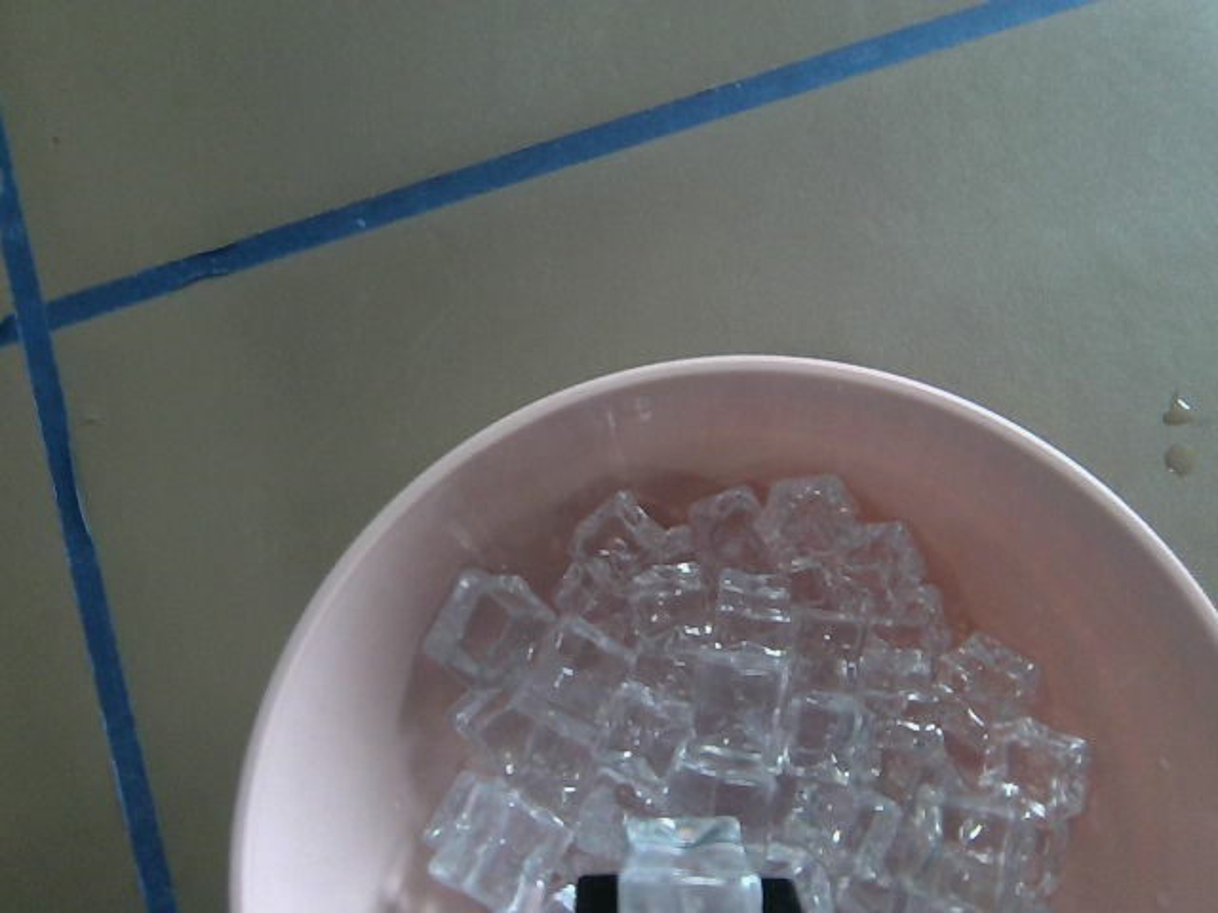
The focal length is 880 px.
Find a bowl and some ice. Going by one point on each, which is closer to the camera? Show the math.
Bowl: pixel (1051, 565), depth ≈ 19.1 cm
Ice: pixel (491, 619), depth ≈ 22.7 cm
Depths: 19.1 < 22.7
Closer to the camera: bowl
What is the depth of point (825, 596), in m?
0.229
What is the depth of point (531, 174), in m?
0.284
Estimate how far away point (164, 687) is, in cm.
27.7
